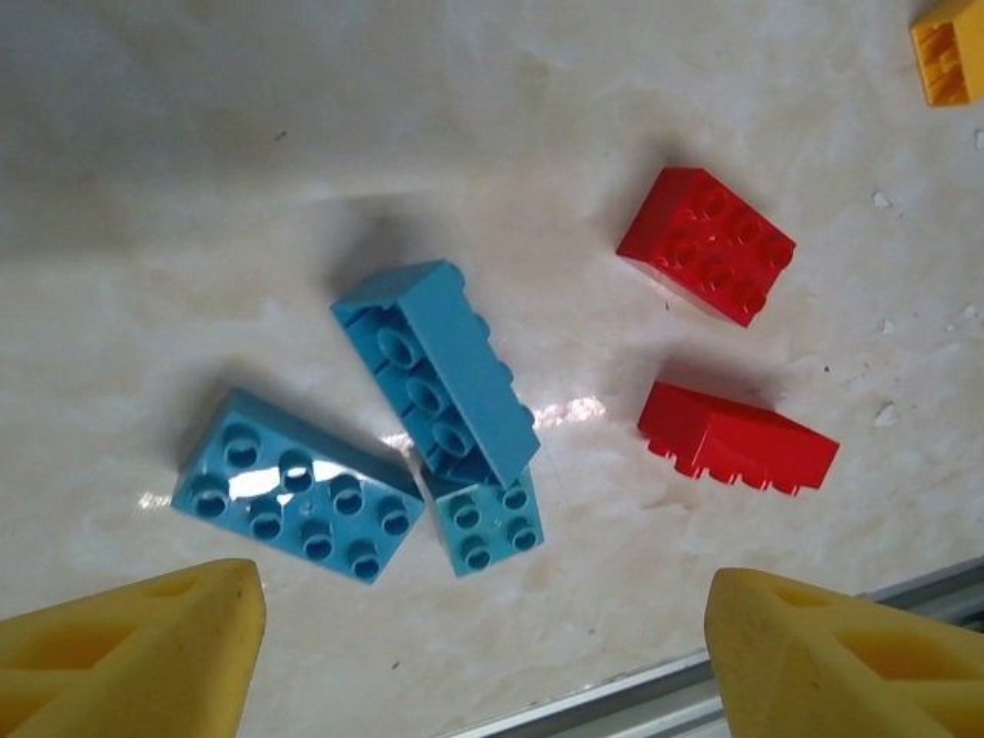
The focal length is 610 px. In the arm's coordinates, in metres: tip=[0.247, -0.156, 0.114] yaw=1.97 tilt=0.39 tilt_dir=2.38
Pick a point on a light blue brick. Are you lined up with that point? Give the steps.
Light blue brick: at (489, 521)
Spot straight below the gripper: (367, 392)
Gap right in the image ≈ 0.034 m
Gap up in the image ≈ -0.041 m
Image right, in the arm's axes = (cos(yaw), sin(yaw)) = (cos(1.97), sin(1.97)) = (-0.389, 0.921)
Image up, in the arm's axes = (-sin(yaw), cos(yaw)) = (-0.921, -0.389)
Move = gap right × image right + gap up × image up = 0.034 × (-0.389, 0.921) + (-0.041) × (-0.921, -0.389) = (0.025, 0.047) m
New position = tip + move = (0.247, -0.156) + (0.025, 0.047) = (0.272, -0.109) m
Distance to move = √(0.025² + 0.047²) = 0.053 m
Lined up (within 0.02 m)? 0.053 ≥ 0.02, so no
